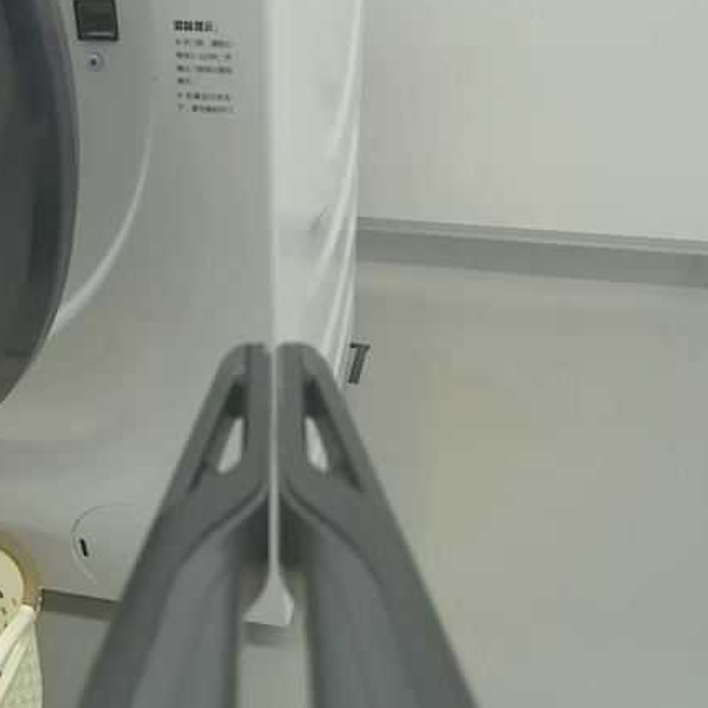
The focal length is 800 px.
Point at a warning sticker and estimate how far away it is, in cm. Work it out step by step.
Location: (201, 68)
Edge pixels: (202, 113), (205, 19)
Size in pixels = sqrt((205 - 202)**2 + (113 - 19)**2) = 94 px
Physical size ~ 4.2 cm
Depth = focal length * physical size / size in pixels = 800 * 4.2 / 94 = 35.7 cm
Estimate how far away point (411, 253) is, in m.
1.137
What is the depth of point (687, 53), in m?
0.857
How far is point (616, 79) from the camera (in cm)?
88.4
